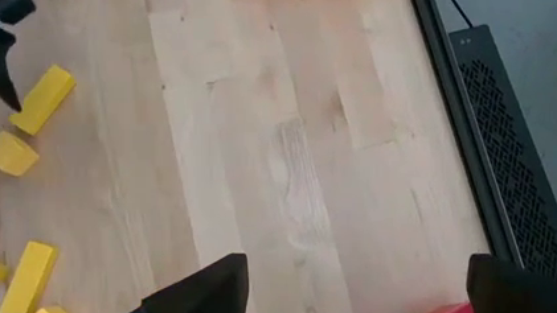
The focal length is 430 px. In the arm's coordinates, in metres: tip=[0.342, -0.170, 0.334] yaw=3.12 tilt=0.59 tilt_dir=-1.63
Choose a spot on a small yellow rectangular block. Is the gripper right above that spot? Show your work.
Small yellow rectangular block: pixel (33, 271)
Where the gripper would land: (322, 287)
Error right in the picture ≈ -0.282 m
Error up in the picture ≈ 0.012 m
Picture right, in the arm's axes = (cos(yaw), sin(yaw)) = (cos(3.12), sin(3.12)) = (-1.000, 0.022)
Picture up, in the arm's axes = (-sin(yaw), cos(yaw)) = (-0.022, -1.000)
Move = error right × picture right + error up × picture up = -0.282 × (-1.000, 0.022) + 0.012 × (-0.022, -1.000) = (0.282, -0.018) m
Target = tip + move = (0.342, -0.170) + (0.282, -0.018) = (0.624, -0.188) m
Length of the move = √(0.282² + (-0.018)²) = 0.283 m
Lined up (within 0.02 m)? 0.283 ≥ 0.02, so no
